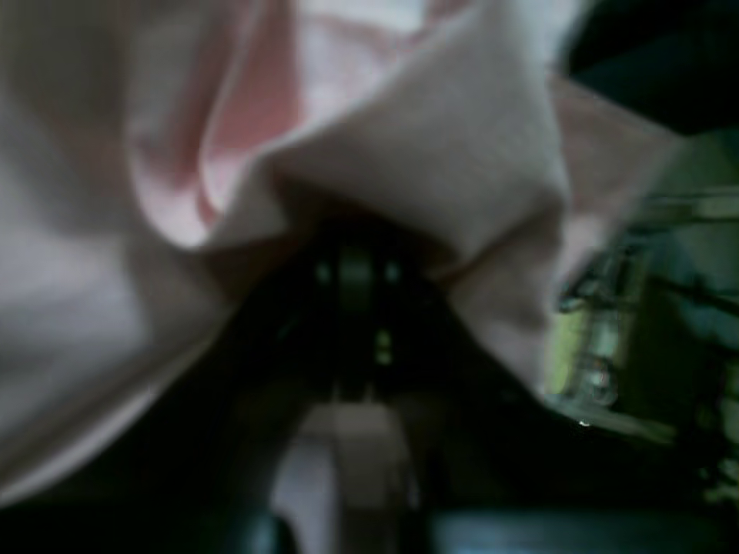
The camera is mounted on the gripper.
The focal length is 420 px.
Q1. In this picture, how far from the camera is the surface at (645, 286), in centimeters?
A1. 193.5 centimeters

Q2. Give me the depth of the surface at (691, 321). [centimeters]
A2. 231.7 centimeters

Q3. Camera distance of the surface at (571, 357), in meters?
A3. 1.686 meters

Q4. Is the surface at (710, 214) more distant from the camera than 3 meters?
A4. No

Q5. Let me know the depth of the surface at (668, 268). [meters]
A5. 2.097 meters

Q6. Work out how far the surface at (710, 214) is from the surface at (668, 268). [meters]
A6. 0.643 meters

